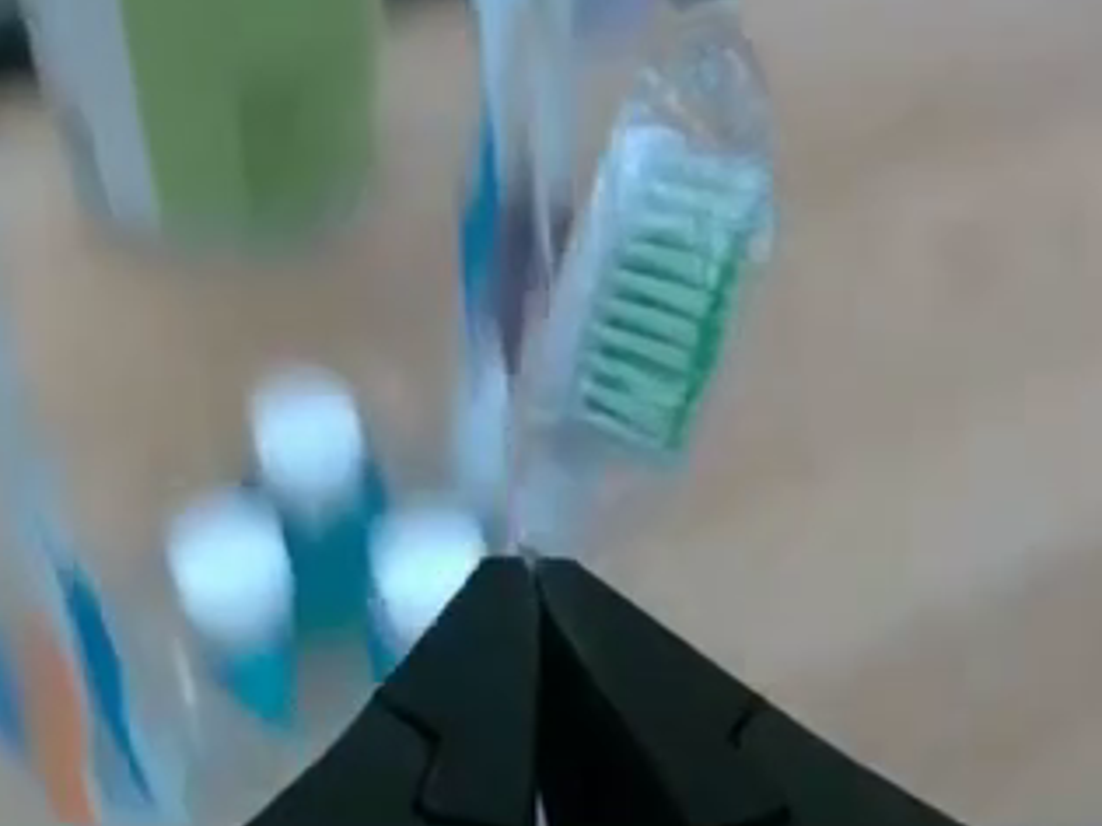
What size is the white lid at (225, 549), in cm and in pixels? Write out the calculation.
Actual span: about 3.1 cm
Edges: (211, 493), (249, 646)
Span in the image = sqrt((249 - 211)^2 + (646 - 493)^2) = 158 px
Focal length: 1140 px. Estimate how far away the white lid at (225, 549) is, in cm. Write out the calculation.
Distance = focal length * actual span / span in the image = 1140 * 3.1 / 158 = 22.4 cm
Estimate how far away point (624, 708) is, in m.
0.075
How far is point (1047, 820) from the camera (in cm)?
28.3
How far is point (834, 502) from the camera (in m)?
0.329
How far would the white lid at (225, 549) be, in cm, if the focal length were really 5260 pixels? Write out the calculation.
Distance = focal length * actual span / span in the image = 5260 * 3.1 / 158 = 103.2 cm
